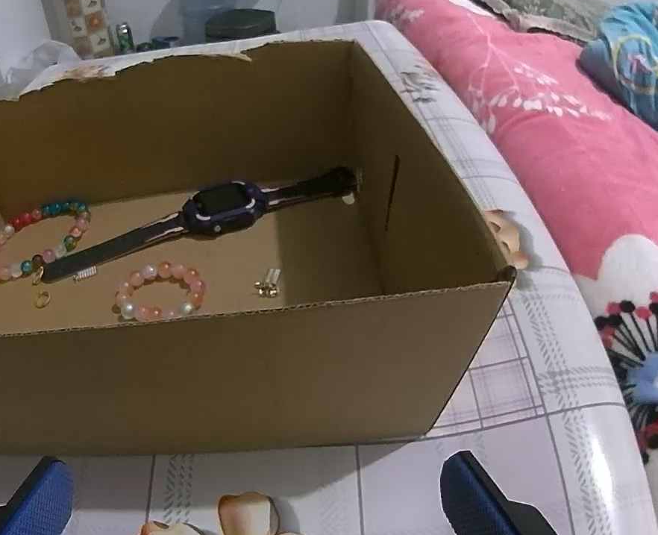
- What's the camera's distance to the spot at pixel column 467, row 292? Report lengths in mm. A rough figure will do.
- 130 mm
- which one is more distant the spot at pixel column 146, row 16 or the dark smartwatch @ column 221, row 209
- The spot at pixel column 146, row 16
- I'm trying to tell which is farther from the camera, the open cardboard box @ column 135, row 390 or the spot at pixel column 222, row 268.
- The spot at pixel column 222, row 268
